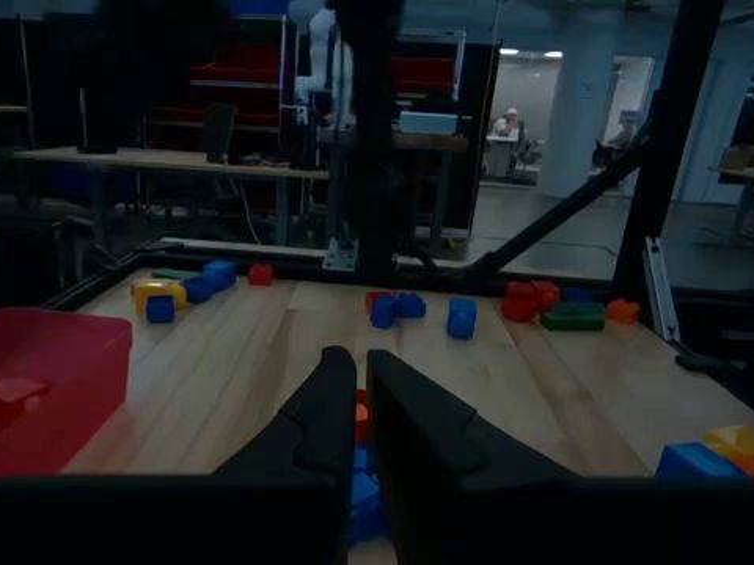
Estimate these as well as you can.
**to avoid bumping into the yellow block located at 735,440, should the gripper go left or right?**
Left

**In the picture, does the blue block located at 690,460 sit to the left or to the right of the jaws of the gripper?**
Right

